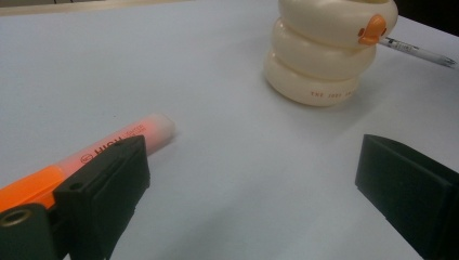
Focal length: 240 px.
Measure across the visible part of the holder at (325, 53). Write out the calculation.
Physical size ~ 9.8 cm
Edges: (267, 53), (376, 53)
Size in the image = 376 - 267 = 109 px
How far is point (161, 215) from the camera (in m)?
0.145
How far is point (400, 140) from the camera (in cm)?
22.0
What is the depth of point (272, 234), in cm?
14.5
